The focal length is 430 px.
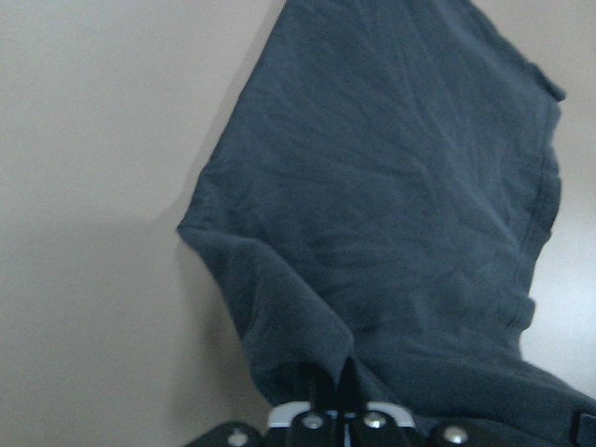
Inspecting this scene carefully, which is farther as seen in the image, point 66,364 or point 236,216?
point 236,216

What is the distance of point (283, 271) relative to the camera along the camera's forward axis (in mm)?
173

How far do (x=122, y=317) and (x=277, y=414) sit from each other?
11.8 cm

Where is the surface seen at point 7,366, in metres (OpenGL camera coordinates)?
(-0.121, -0.059, -0.179)

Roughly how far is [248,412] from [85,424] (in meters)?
0.074

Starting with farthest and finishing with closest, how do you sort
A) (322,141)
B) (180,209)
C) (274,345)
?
(322,141), (180,209), (274,345)

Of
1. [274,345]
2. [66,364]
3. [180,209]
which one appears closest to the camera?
[274,345]

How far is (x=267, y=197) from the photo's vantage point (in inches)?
9.38

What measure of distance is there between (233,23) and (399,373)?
0.733 ft

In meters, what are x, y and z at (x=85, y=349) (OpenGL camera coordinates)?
(-0.095, -0.055, -0.192)

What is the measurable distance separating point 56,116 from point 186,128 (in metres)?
0.062

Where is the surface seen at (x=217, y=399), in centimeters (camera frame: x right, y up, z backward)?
(-3.9, -8.4, -21.1)

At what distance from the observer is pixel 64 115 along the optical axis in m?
0.209

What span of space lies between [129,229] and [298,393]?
0.121 metres

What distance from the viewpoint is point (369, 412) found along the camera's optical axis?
10.8cm

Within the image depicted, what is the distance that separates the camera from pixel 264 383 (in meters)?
0.156

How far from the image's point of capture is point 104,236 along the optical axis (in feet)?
0.673

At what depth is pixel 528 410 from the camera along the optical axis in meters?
0.206

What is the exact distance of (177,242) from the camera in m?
0.219

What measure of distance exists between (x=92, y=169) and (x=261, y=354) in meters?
0.126

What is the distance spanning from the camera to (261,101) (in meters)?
0.255

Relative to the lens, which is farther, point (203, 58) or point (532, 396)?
point (203, 58)

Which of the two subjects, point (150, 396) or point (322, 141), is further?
point (322, 141)
